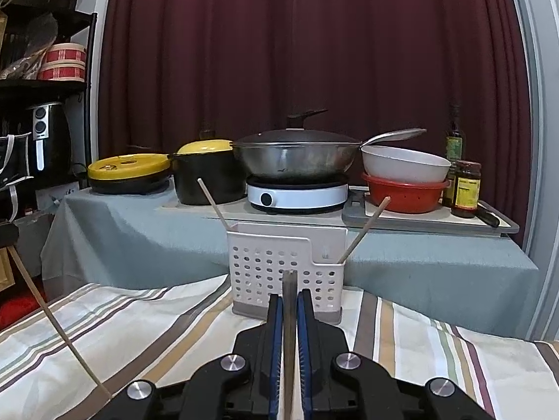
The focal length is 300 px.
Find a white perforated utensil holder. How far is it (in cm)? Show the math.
Location: (261, 252)
Edge pixels: (230, 269), (343, 275)
Apparent span = √((343 − 230)² + (275 − 269)²) = 113 px
True span ≈ 18.2 cm
Depth = focal length × true span / apparent span = 300 × 18.2 / 113 = 48.3 cm
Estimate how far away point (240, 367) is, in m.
0.07
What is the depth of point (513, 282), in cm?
47.2
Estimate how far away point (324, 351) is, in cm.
7.7
